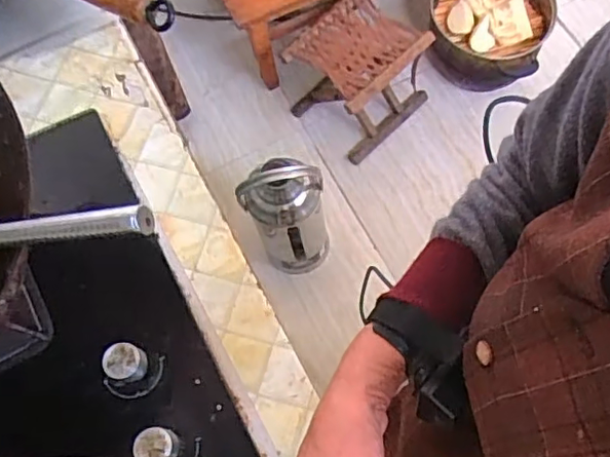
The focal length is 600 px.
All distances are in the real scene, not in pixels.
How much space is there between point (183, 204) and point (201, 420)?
243 millimetres

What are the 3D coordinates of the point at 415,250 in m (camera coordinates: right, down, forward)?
(0.291, 0.058, 1.551)

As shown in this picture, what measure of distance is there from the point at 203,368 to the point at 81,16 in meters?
0.47

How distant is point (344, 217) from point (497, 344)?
4.091 feet

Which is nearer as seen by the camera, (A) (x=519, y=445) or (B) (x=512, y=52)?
(A) (x=519, y=445)

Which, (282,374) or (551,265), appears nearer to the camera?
(551,265)

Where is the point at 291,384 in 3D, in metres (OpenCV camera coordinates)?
(-0.014, 0.164, 0.620)

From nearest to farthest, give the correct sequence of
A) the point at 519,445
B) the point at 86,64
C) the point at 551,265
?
1. the point at 551,265
2. the point at 519,445
3. the point at 86,64

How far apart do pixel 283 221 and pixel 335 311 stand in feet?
1.22

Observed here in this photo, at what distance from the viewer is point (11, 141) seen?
1.777 ft

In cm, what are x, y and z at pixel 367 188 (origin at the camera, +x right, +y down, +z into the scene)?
(16.8, -10.3, 159.5)

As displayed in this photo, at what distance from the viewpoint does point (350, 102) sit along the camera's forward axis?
1.38 metres

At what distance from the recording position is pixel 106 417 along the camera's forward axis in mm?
627

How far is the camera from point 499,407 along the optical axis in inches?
12.59

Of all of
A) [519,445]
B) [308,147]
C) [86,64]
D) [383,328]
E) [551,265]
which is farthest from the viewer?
[308,147]

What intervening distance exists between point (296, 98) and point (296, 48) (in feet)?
0.77

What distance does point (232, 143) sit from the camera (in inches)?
65.04

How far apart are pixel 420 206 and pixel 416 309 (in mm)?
1205

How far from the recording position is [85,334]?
0.66 meters

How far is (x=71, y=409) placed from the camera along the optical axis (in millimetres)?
638

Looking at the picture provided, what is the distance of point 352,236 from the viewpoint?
1.55m

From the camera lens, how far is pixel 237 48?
1865 millimetres

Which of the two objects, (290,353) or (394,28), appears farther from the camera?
(394,28)
